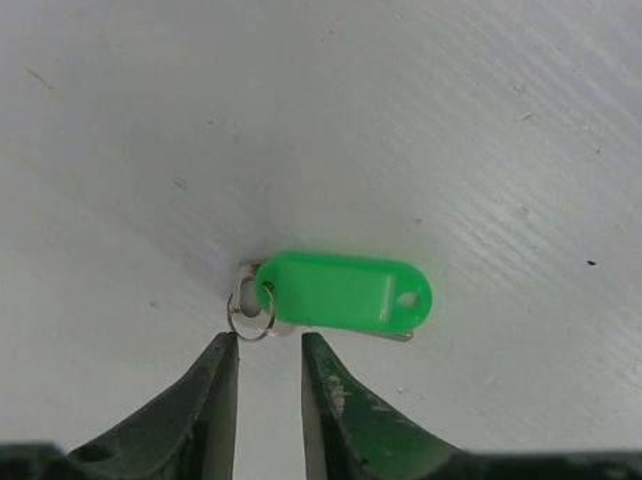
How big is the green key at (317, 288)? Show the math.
Physical span ≈ 4.8 cm
Endpoints: (255, 280), (430, 303)
Apparent span = √((430 − 255)² + (303 − 280)²) = 177 px
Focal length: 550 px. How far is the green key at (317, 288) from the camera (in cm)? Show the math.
Distance from the camera = focal length × physical span / apparent span = 550 × 4.8 / 177 = 14.9 cm
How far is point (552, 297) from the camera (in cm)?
14.3
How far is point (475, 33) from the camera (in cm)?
11.5
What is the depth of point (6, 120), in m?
0.15
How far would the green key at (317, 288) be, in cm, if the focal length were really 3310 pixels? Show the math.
Distance from the camera = focal length × physical span / apparent span = 3310 × 4.8 / 177 = 89.8 cm
